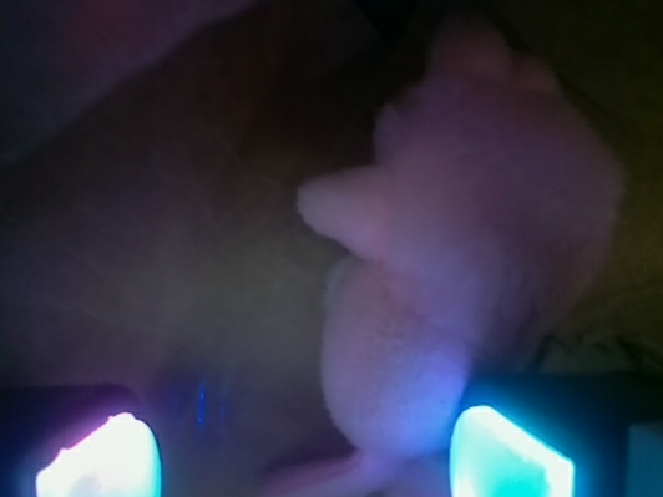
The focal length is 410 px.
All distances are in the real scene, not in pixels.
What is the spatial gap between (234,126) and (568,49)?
71 mm

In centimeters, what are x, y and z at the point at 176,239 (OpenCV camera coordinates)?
(-3.3, -0.2, 8.4)

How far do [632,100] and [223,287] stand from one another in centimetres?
9.4

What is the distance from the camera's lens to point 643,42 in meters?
0.085

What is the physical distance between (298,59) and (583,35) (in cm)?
5.9

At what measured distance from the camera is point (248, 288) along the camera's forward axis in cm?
8.5

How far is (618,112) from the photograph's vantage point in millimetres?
87

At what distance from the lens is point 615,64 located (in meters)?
0.086

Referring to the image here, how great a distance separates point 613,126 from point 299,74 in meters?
0.066

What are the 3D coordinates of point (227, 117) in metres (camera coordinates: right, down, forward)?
(-0.022, -0.028, 0.085)

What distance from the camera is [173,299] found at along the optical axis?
0.084m

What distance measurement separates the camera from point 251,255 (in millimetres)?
85

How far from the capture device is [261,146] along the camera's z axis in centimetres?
8.6

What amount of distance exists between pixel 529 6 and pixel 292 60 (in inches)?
1.96

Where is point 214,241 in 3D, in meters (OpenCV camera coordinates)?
(-0.024, -0.002, 0.085)

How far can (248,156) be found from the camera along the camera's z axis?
3.38 inches

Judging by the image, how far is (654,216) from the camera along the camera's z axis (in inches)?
3.32

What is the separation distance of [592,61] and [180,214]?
92mm
